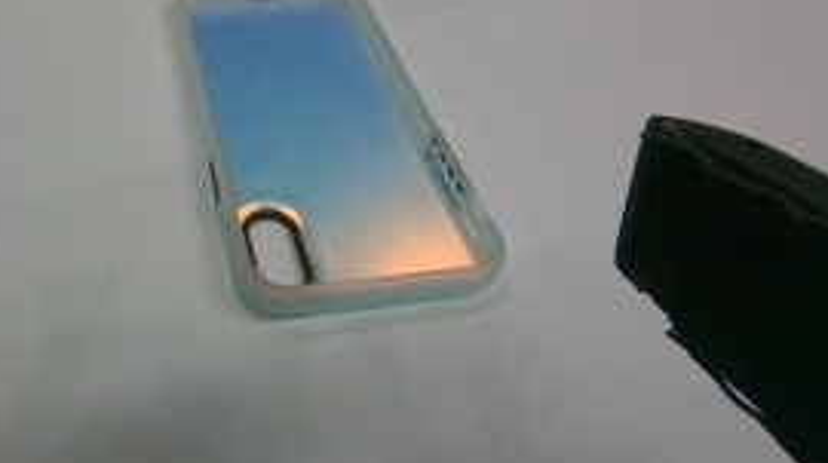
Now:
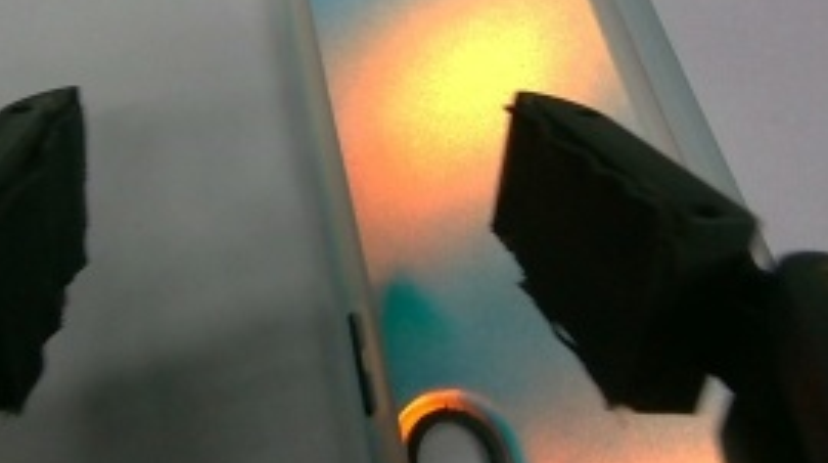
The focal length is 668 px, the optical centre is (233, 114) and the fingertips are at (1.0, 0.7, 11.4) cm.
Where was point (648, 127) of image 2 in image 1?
[391, 94]
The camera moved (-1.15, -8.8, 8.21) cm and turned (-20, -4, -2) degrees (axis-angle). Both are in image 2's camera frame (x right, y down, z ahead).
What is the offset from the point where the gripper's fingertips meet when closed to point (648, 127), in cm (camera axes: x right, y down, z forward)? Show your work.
Same point in image 1: (391, 94)
Lens distortion: small
Corrected for the turn = (391, 94) rotated by (20, 4, 2) degrees = (461, -148)
Parallax in y = -148 - 127 = -275 px
Pixels from centre = -148 - 114 = -262 px
Depth = (focal length * move down - pixels from centre * move ahead) / parallax = (668 * (-8.8) - (-262) * 8.21) / (-275) = (-5878.4 - (-2151.02)) / (-275) = -3727.38 / (-275) = 13.6 cm
Right of the camera = (x - centre x) * depth / focal length = (648 - 233) * 13.6 / 668 = 8.4 cm
Down from the camera = (y - centre y) * depth / focal length = (127 - 114) * 13.6 / 668 = 0.3 cm
Offset = (right, down, depth) - fingertips = (8.4, 0.3, 13.6) - (1.0, 0.7, 11.4) = (7.4, -0.4, 2.2) cm
Between the fingers? no
